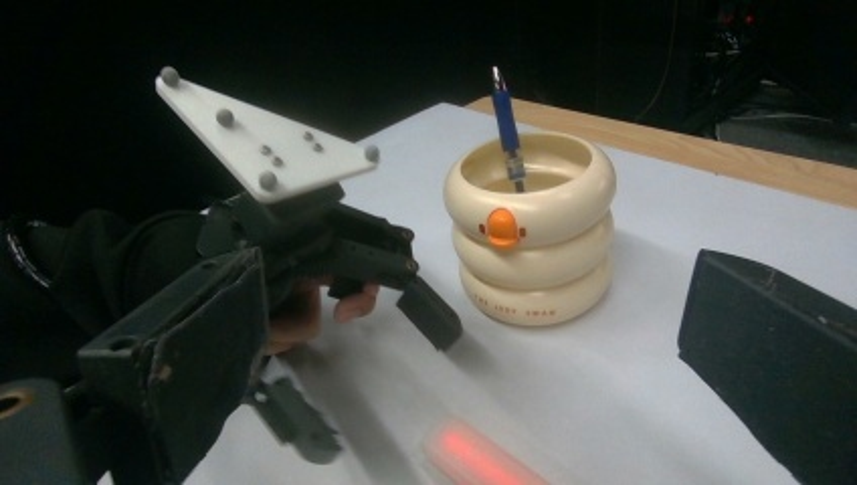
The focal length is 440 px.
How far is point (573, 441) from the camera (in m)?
0.224
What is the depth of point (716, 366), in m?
0.080
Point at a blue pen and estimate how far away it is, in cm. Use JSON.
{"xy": [502, 98], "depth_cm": 28.2}
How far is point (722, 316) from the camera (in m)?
0.078
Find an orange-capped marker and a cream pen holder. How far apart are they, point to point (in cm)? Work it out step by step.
Orange-capped marker: pixel (504, 237), depth ≈ 23.8 cm
Cream pen holder: pixel (534, 235), depth ≈ 23.6 cm
Offset in the image plane ≈ 1.6 cm
Depth offset = 23.8 − 23.6 = 0.2 cm
Total distance = √(offset in the image plane² + depth offset²) = √(1.6² + 0.2²) = 1.6 cm
